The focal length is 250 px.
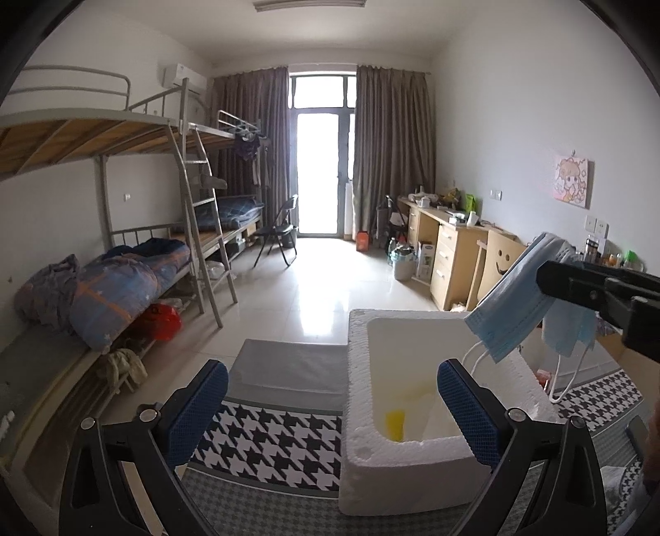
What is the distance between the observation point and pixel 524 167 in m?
1.357

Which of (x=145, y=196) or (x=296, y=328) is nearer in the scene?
(x=296, y=328)

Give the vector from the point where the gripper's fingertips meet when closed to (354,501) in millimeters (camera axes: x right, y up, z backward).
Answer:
(20, -147, -29)

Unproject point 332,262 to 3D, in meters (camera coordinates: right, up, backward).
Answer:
(0.003, 0.292, -2.980)

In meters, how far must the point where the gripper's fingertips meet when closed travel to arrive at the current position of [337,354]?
0.328

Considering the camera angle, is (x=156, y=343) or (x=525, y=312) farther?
(x=156, y=343)

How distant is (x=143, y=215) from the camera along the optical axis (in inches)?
82.61

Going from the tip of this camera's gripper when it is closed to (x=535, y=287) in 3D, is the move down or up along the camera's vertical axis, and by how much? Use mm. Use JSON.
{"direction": "up", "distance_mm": 35}

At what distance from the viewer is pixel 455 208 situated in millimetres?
2500

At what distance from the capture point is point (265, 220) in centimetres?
347.5

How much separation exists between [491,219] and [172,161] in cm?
363.2

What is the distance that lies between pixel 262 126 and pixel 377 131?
1.628 metres

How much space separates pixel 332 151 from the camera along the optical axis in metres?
3.357

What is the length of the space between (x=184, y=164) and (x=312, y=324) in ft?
4.706

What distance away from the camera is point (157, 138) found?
1.449m

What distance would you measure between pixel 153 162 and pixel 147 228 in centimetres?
116.8

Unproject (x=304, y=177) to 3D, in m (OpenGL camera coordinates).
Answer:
(-0.412, 1.643, -3.514)

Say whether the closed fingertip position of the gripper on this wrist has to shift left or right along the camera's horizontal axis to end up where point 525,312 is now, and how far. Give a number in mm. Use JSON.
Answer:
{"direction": "right", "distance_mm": 123}

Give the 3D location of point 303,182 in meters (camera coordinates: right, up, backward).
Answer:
(-0.425, 1.572, -3.542)

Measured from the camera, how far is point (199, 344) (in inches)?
60.68

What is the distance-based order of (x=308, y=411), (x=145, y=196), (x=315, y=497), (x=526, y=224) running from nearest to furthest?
(x=315, y=497) → (x=308, y=411) → (x=526, y=224) → (x=145, y=196)

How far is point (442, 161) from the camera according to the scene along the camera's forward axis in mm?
2912

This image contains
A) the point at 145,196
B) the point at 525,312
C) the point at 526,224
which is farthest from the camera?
the point at 145,196

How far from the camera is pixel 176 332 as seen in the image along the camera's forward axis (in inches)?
63.55

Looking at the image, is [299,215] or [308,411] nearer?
[308,411]

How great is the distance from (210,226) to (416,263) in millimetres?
2240

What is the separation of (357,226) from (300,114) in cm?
192.8
